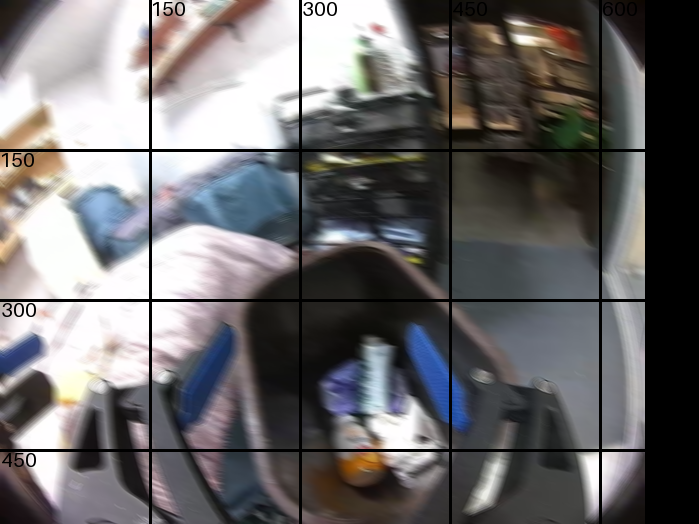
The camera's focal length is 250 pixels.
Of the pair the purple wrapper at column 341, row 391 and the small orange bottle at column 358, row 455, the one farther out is the purple wrapper.
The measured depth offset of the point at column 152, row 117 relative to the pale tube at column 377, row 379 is 43 inches.
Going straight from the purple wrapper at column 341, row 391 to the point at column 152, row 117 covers 91 inches.
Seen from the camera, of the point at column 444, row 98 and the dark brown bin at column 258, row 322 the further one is the point at column 444, row 98.
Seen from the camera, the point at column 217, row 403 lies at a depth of 8 inches.
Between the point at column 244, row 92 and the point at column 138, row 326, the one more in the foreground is the point at column 138, row 326.
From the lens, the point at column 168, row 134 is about 59 inches away.
